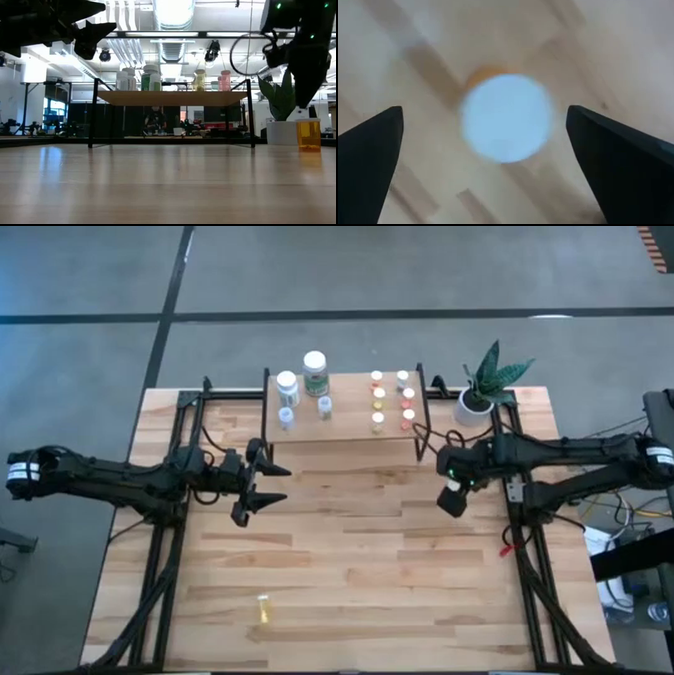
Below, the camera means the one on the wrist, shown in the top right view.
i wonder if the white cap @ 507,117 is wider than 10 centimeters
Nope.
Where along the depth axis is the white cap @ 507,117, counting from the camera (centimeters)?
13.4 centimeters.
